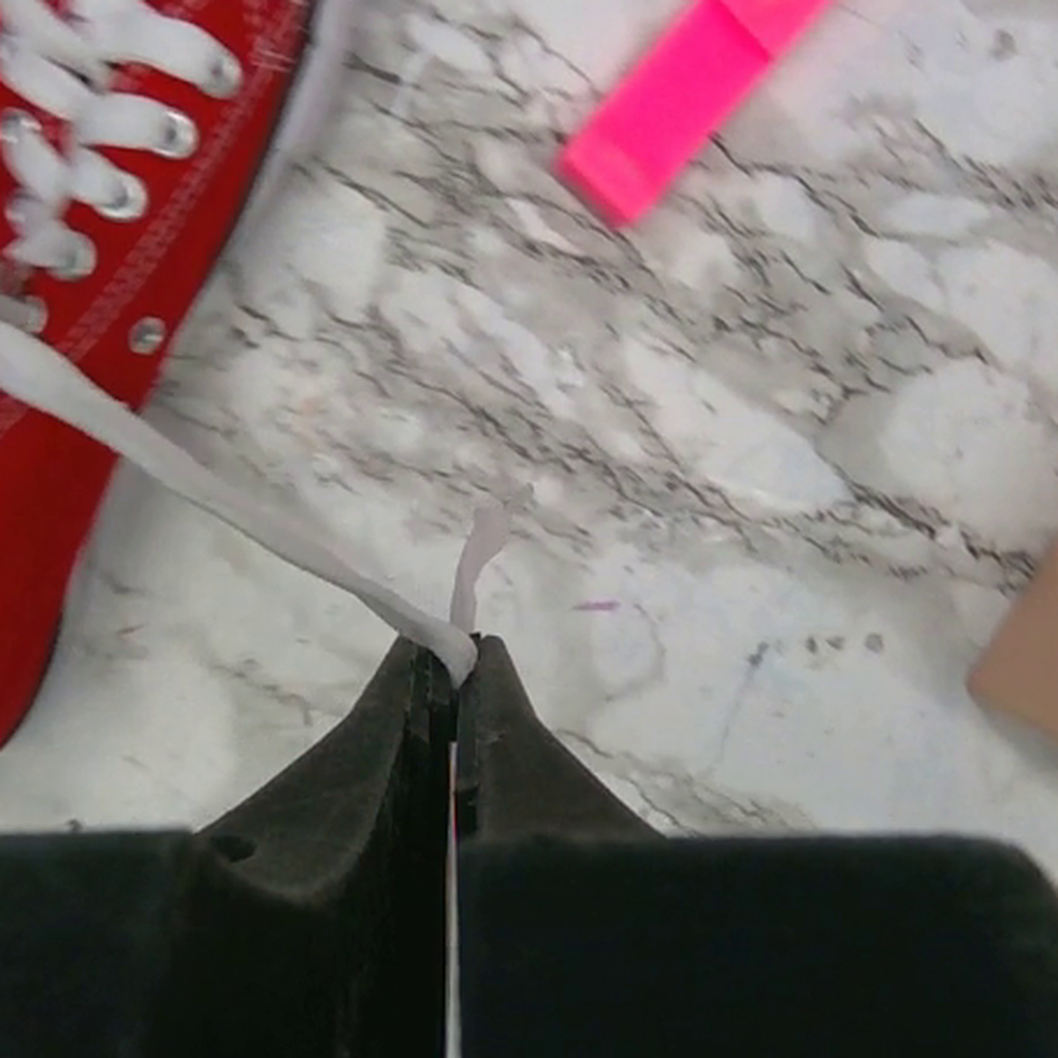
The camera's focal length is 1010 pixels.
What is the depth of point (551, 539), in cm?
27.5
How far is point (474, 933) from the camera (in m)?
0.03
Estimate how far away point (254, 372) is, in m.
0.26
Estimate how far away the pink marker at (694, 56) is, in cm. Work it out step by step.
Physical size ≈ 2.6 cm
Endpoints: (664, 30), (743, 99)
Size in pixels = √((743 − 664)² + (99 − 30)²) = 105 px
Depth = focal length × physical size / size in pixels = 1010 × 2.6 / 105 = 25.0 cm
